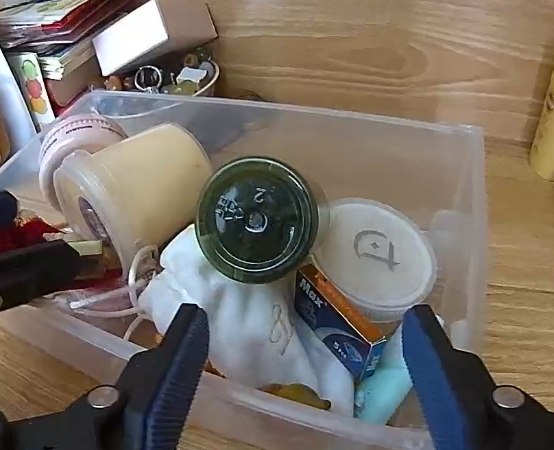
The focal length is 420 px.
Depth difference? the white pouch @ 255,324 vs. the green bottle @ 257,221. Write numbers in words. Twenty-two millimetres.
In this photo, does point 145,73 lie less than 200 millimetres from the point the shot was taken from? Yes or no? No.
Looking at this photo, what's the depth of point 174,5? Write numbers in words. Two hundred seventy-seven millimetres.
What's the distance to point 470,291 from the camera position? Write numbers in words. One hundred thirty millimetres.
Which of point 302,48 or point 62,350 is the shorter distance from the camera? Point 62,350.
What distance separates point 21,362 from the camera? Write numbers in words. Two hundred four millimetres.
